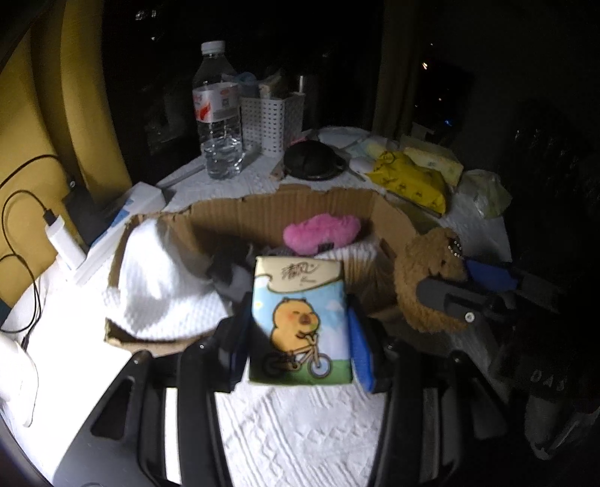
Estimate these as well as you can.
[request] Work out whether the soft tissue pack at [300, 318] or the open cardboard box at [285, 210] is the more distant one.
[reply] The open cardboard box.
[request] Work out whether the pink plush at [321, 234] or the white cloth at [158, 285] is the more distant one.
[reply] The pink plush.
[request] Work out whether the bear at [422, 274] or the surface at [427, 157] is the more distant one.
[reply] The surface at [427, 157].
